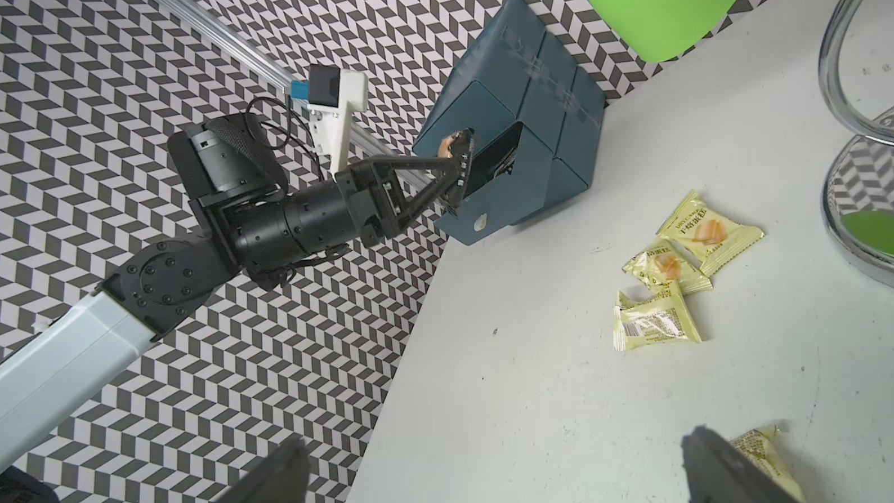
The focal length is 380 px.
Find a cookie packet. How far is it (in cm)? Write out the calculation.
Location: (713, 237)
Endpoints: (677, 206), (736, 255)
Size in the image = √((736 − 677)² + (255 − 206)²) = 77 px
Actual size ≈ 6.8 cm
Depth = focal length × actual size / size in the image = 380 × 6.8 / 77 = 33.6 cm
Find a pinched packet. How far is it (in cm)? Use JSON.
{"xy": [657, 266], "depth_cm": 35.1}
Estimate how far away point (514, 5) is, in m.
0.56
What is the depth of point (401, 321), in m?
0.93
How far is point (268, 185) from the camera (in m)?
0.33
